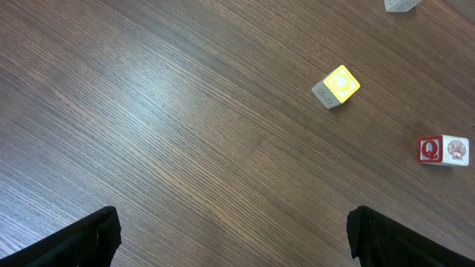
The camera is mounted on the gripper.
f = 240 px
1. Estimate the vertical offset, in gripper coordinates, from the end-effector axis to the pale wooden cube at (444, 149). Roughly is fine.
5 centimetres down.
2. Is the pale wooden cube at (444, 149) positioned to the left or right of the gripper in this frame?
Right.
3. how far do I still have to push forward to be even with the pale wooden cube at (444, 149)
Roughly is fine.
15 centimetres.
